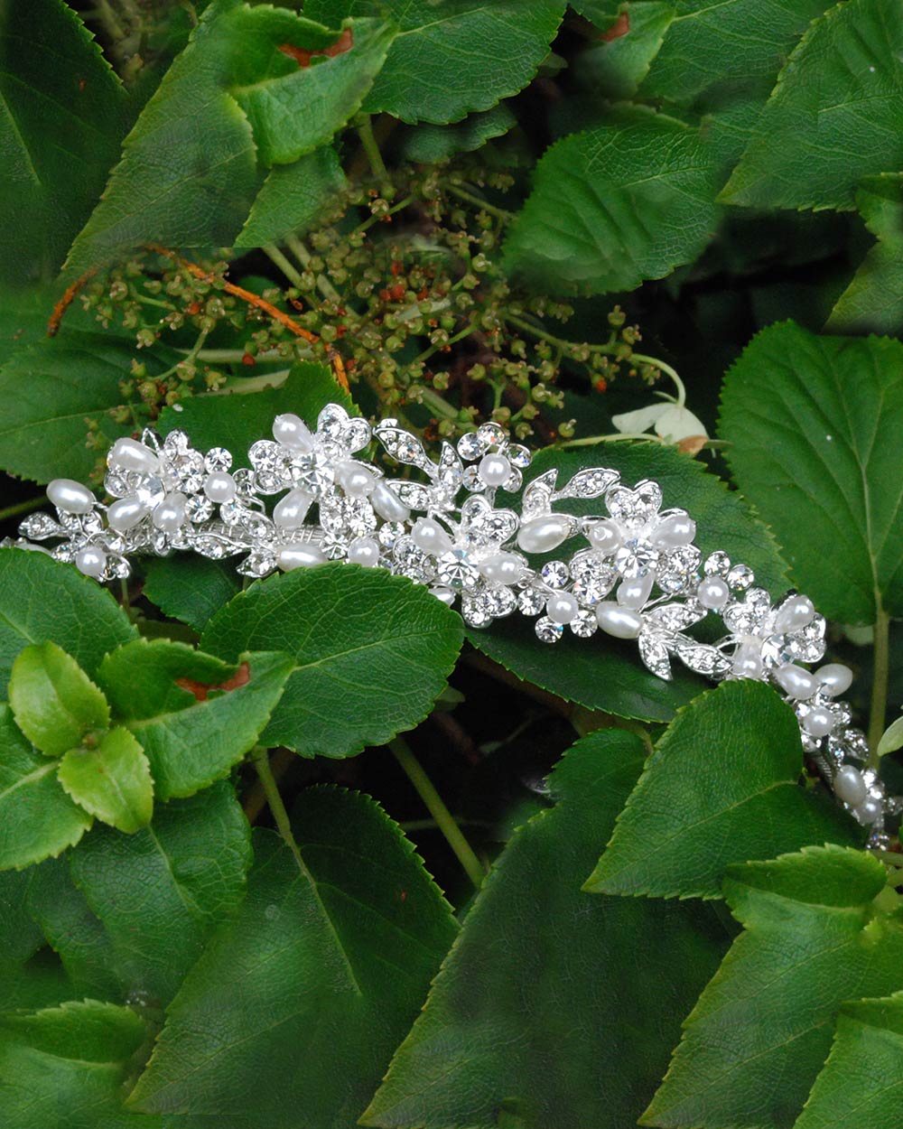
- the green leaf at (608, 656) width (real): 5.3cm
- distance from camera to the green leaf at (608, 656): 33.7cm
